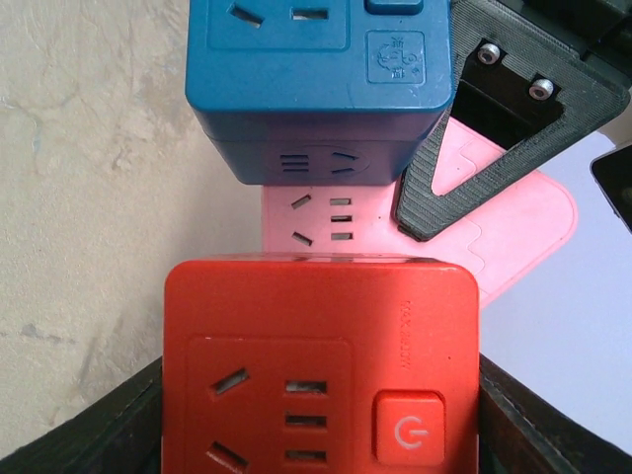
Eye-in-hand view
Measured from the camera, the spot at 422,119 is 8.8 centimeters away.
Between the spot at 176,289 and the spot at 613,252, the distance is 62.1 centimeters.
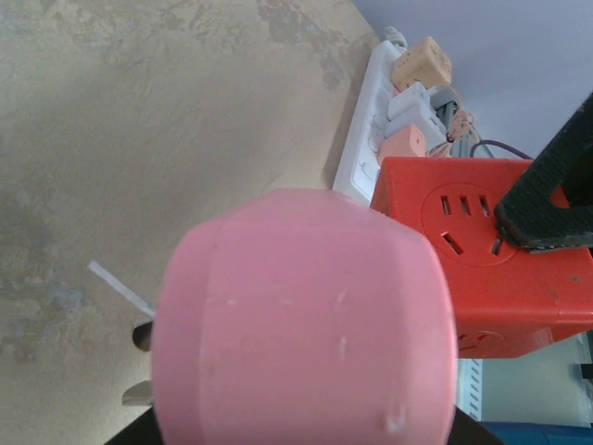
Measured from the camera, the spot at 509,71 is 63.9 centimeters away.
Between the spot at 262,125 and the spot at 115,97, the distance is 13.1 centimeters.
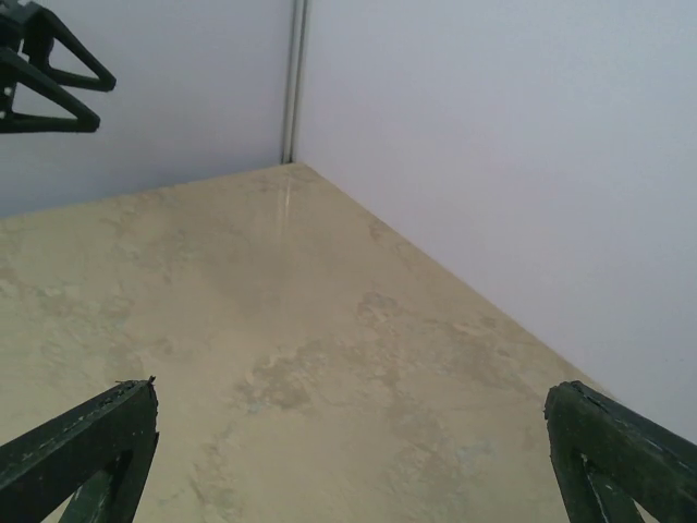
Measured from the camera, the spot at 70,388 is 48.2 centimeters away.
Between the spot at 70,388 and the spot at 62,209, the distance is 39.3 centimeters.
